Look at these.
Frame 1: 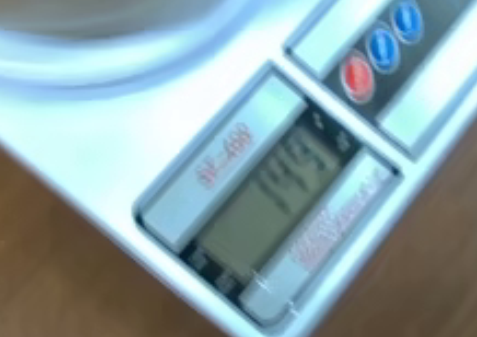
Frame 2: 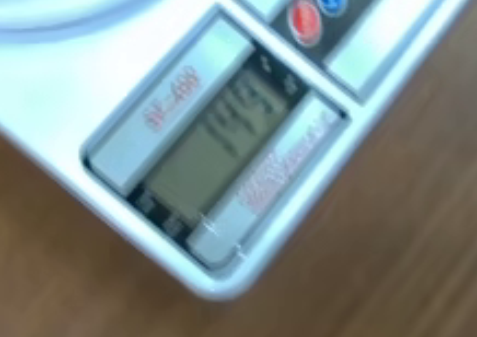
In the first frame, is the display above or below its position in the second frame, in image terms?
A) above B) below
B
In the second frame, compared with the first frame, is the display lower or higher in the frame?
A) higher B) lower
A
